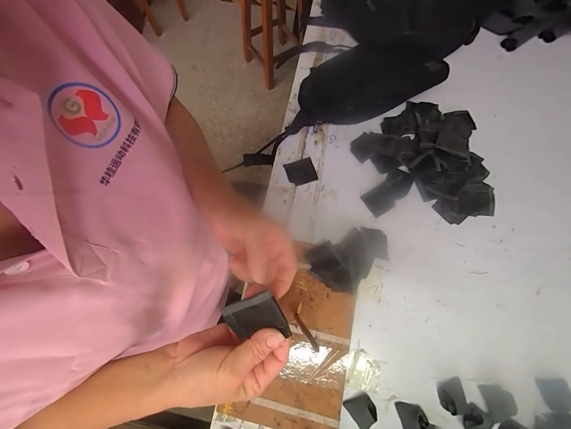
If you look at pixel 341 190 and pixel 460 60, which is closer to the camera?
pixel 341 190

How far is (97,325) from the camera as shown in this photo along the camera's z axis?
20.9 cm

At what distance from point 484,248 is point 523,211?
106mm

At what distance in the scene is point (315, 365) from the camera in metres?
0.371

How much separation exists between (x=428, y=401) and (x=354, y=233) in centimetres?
27.2

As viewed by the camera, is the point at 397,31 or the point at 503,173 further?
the point at 397,31

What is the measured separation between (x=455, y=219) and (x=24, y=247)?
0.553 m

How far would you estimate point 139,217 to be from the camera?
238 millimetres

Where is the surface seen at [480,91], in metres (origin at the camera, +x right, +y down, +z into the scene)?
(0.417, -0.263, 0.528)

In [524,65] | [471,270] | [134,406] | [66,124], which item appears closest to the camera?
[66,124]

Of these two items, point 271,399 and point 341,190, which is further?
point 341,190

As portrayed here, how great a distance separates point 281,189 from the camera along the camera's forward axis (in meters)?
0.475

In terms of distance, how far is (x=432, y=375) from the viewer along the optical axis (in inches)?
14.96

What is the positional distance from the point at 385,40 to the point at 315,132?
26.1 centimetres

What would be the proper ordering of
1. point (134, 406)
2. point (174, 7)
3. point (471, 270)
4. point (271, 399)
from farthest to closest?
point (174, 7)
point (471, 270)
point (271, 399)
point (134, 406)

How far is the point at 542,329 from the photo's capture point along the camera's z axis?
15.83 inches

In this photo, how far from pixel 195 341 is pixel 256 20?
7.148ft

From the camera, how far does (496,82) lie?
1.743 ft

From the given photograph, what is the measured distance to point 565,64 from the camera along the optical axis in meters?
0.525

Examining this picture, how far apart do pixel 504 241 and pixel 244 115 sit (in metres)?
1.358

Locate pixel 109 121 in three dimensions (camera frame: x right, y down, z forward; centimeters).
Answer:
(-14.6, -7.7, 20.6)

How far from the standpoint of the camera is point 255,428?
1.199 feet

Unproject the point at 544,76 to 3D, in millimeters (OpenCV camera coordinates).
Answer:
(534, -285, 510)
